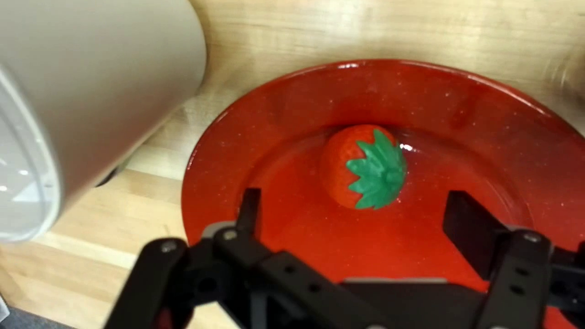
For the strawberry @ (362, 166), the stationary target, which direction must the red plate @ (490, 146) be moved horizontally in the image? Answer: Left
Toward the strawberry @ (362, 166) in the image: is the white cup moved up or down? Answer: Down
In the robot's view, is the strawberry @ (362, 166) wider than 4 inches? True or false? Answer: False
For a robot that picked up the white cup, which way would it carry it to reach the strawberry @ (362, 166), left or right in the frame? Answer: Right
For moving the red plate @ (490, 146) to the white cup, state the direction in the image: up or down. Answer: Up
